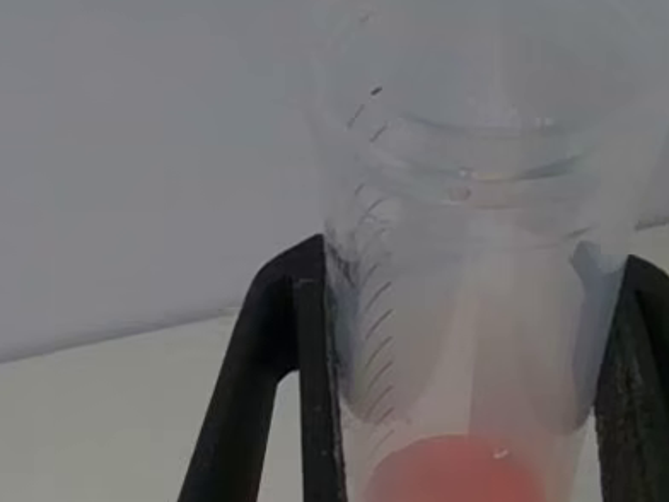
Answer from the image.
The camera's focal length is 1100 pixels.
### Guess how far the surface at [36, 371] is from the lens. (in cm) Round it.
44

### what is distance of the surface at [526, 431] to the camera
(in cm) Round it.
11

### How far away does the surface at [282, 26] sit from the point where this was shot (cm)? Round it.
39

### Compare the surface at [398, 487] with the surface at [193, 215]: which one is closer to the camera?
surface at [398, 487]

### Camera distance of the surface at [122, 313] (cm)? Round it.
45

